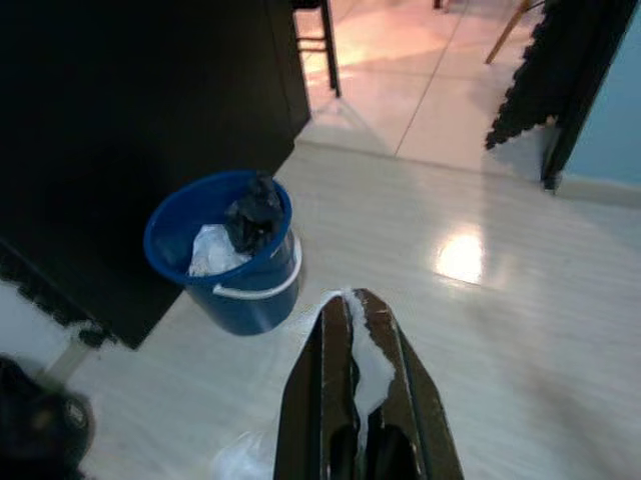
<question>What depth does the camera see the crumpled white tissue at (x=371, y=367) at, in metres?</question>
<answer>Maybe 0.075m.</answer>
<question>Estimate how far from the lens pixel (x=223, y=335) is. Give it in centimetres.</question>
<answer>93.8cm from the camera.</answer>
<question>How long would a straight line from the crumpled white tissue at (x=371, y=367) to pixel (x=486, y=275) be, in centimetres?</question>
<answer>I'd say 95.7cm.</answer>
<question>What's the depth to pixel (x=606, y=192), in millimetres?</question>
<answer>Close to 1014mm.</answer>
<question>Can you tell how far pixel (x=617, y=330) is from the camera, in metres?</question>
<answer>Depth: 0.846m.</answer>
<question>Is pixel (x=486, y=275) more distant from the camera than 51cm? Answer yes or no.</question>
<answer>Yes</answer>
